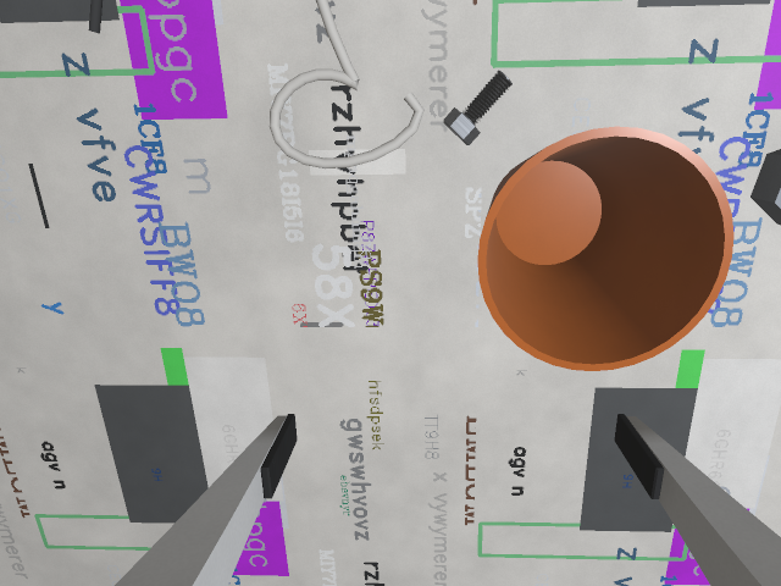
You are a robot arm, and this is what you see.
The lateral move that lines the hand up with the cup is 81 millimetres to the right.
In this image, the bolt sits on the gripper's right.
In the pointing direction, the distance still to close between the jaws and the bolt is 108 millimetres.
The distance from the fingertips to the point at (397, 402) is 142 millimetres.
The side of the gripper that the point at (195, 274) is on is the left.
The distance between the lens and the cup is 246 millimetres.
